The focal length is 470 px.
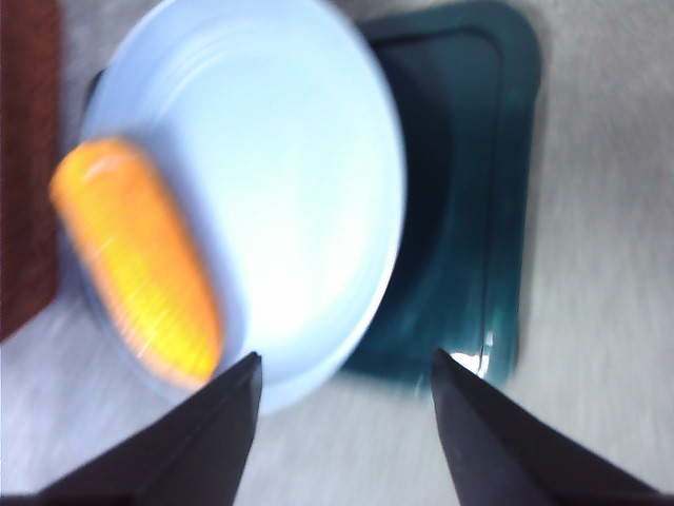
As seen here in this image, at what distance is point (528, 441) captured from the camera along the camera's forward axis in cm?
7.8

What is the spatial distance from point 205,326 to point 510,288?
141mm

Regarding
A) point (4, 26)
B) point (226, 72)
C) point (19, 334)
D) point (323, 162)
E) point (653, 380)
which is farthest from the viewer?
point (19, 334)

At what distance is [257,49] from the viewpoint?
0.234 metres

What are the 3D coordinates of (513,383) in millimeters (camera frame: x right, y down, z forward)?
(67, 52, 189)

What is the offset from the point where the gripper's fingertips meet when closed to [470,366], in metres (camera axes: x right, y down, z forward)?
(0.050, 0.017, 0.070)

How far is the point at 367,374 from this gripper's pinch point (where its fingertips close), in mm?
98

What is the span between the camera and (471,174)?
193 mm

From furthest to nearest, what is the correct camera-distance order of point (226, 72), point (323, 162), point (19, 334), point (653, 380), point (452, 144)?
point (19, 334), point (226, 72), point (323, 162), point (452, 144), point (653, 380)

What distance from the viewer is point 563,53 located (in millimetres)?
177

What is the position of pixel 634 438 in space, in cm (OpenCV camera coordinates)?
(10.3, 6.6, 16.9)

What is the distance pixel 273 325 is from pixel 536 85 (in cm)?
16.0

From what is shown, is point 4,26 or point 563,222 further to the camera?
point 4,26

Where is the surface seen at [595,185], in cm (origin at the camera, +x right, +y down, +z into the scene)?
(9.1, -2.4, 17.3)

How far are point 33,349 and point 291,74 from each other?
291mm

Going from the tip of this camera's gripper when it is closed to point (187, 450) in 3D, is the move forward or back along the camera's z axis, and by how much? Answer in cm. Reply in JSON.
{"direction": "back", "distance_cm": 4.5}

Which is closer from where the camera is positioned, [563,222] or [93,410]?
[563,222]

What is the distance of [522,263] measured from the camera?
18.7cm

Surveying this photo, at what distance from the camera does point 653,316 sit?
166mm

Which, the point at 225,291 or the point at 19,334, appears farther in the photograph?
the point at 19,334

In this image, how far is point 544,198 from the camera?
7.19 inches

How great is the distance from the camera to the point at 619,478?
0.224ft

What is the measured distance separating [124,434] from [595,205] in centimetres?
29.9

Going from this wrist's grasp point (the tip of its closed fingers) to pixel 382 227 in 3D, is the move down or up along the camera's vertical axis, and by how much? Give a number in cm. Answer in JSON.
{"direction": "up", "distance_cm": 4.0}

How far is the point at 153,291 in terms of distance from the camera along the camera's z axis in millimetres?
228

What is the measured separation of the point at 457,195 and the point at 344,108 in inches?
2.53

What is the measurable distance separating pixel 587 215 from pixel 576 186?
0.012 meters
